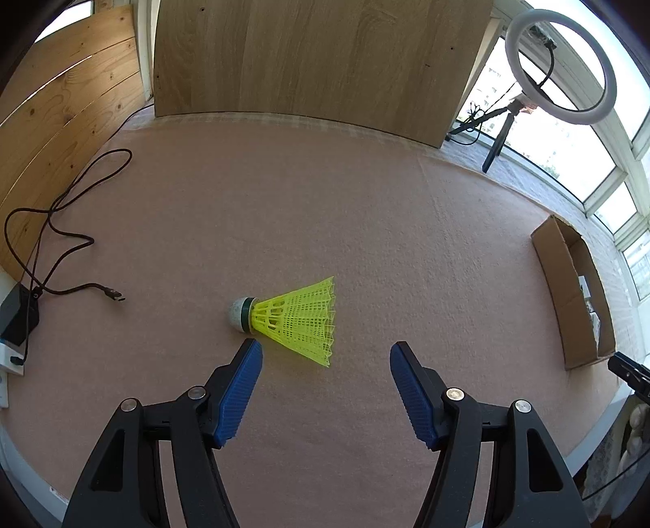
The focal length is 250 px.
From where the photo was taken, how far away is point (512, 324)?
0.786ft

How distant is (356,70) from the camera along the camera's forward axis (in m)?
0.30

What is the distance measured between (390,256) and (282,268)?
10.8 cm

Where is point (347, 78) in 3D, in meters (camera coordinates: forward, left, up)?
(0.308, -0.033, 0.319)

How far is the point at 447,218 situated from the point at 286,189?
20.9 cm

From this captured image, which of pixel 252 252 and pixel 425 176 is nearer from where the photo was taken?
pixel 252 252

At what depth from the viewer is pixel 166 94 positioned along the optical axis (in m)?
0.28

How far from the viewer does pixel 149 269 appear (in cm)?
18.9

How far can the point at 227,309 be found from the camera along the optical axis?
0.623 feet

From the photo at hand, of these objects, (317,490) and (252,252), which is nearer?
(317,490)

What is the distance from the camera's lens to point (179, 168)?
0.25m

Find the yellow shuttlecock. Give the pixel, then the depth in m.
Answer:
(292,318), 0.153 m

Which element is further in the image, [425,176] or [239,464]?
[425,176]

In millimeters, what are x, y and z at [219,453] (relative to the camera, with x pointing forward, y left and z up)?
(136, 78, -127)

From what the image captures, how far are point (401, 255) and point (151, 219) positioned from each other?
10.58 inches

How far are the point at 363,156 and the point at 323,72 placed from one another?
0.539ft

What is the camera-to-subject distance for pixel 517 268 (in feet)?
0.95

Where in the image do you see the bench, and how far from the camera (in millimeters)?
[325,223], 251 millimeters

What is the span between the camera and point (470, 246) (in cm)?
28.3
